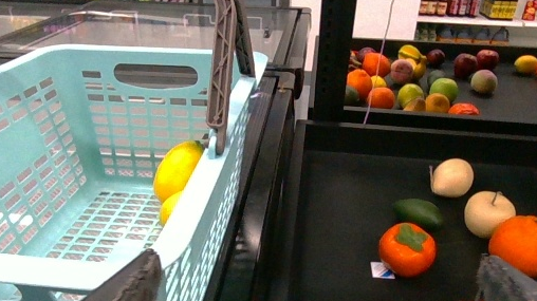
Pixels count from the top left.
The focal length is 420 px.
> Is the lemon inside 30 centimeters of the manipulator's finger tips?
no
